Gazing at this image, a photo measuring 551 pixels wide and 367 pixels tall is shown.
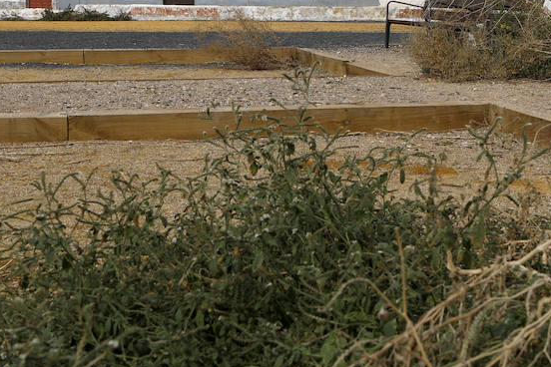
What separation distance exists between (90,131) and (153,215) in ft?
9.05

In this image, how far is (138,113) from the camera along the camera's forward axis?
4574 mm

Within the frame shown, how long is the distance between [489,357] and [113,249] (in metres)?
0.93

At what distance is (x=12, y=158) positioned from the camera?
4044mm

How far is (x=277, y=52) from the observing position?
9131 mm

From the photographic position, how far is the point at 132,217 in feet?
6.33

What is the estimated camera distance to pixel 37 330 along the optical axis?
64.4 inches

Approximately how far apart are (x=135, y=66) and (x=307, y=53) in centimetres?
195

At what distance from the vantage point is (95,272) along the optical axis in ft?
5.92

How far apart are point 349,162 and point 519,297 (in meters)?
0.66

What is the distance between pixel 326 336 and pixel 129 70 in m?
7.72

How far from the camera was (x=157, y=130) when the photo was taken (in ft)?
15.0

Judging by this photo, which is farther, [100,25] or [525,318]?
[100,25]

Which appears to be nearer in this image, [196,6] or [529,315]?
[529,315]

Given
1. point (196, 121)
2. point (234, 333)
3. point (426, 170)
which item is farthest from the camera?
point (196, 121)

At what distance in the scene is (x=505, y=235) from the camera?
74.2 inches

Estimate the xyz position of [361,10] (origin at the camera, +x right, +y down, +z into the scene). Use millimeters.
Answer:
(2615, -5234, 24935)

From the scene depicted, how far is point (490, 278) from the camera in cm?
141

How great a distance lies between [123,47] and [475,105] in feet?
27.2

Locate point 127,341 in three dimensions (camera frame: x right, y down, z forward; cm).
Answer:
(-28, 30, 164)

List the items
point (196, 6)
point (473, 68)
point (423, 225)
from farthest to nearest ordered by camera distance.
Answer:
point (196, 6)
point (473, 68)
point (423, 225)

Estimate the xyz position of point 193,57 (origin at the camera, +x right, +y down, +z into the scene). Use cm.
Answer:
(-96, -149, 985)

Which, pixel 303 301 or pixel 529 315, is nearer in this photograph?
pixel 529 315
